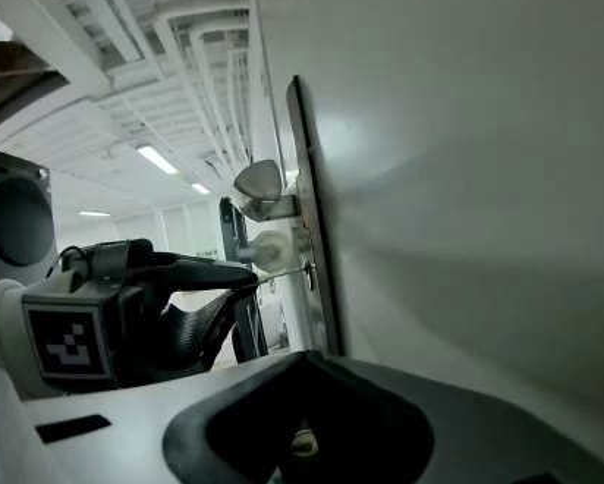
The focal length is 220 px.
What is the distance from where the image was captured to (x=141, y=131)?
2.308m

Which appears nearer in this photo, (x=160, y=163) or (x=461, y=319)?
(x=461, y=319)

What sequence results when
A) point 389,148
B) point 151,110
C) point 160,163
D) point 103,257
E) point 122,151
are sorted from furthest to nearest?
point 160,163 → point 122,151 → point 151,110 → point 103,257 → point 389,148

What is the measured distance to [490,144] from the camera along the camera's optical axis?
5.0 cm

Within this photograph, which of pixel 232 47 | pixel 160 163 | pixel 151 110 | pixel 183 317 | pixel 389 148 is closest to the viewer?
pixel 389 148

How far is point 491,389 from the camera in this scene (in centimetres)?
5.7

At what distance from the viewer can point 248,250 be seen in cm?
59.6

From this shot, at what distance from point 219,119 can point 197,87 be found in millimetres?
528

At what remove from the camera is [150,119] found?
2.084 m

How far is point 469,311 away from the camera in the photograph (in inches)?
2.67

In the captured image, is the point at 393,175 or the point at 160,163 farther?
the point at 160,163

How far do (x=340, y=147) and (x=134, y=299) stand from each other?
0.574 ft

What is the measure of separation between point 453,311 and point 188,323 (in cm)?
18.9

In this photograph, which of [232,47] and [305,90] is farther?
[232,47]

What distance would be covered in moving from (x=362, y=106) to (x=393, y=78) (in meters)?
0.029

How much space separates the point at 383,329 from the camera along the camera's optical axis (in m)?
0.133

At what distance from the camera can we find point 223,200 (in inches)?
21.81

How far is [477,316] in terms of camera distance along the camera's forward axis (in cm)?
6.5

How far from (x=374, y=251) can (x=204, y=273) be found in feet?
0.473

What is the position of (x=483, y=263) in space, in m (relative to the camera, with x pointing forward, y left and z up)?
(0.061, -0.059, -0.007)

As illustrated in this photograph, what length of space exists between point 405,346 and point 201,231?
6.288 m

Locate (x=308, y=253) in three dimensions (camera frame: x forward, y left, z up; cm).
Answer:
(22.6, -0.7, -1.1)

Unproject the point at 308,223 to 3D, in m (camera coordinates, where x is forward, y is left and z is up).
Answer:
(0.209, -0.006, 0.017)
